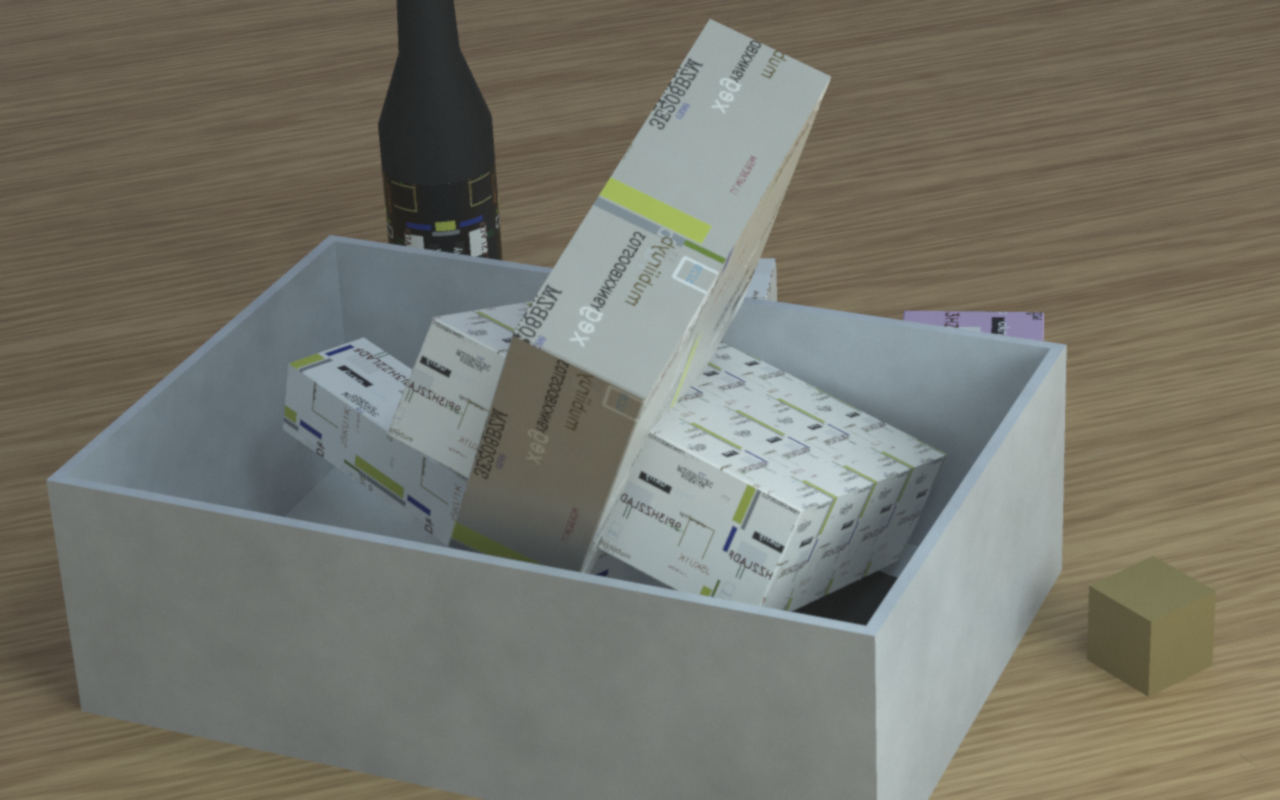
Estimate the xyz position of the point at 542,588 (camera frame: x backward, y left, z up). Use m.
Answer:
(-1.286, 0.040, -0.077)

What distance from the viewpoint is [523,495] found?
1.29m

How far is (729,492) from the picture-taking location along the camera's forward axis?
1.29 m

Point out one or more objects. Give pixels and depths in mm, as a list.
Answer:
- box [637,301]: 1242 mm

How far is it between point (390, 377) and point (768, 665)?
284 mm

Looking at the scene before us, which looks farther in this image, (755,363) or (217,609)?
(755,363)

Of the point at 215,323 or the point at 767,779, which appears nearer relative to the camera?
the point at 767,779

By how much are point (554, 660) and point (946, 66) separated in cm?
84.6

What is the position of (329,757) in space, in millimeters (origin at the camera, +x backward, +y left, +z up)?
(-1378, 135, -156)

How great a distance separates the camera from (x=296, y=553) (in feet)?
4.37

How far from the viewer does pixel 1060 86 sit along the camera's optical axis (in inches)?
79.14

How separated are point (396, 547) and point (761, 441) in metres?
0.17

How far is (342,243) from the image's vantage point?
1570 millimetres

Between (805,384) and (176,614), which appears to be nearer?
(176,614)

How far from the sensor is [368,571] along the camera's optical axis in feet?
4.33

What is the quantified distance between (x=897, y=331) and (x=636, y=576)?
17.1 centimetres

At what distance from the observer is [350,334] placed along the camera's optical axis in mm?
1595

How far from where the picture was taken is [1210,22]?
2.09 metres
